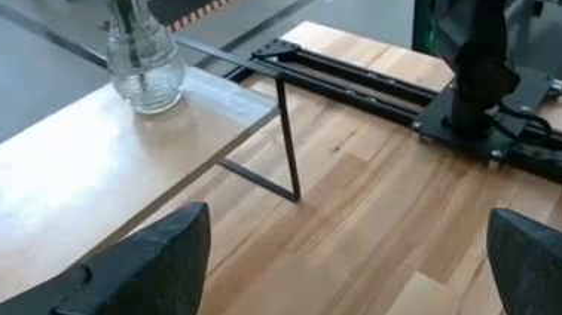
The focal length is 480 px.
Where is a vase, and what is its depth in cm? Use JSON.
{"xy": [146, 64], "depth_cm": 44.1}
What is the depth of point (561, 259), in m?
0.08
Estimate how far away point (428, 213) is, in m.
0.56
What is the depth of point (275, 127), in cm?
70.0
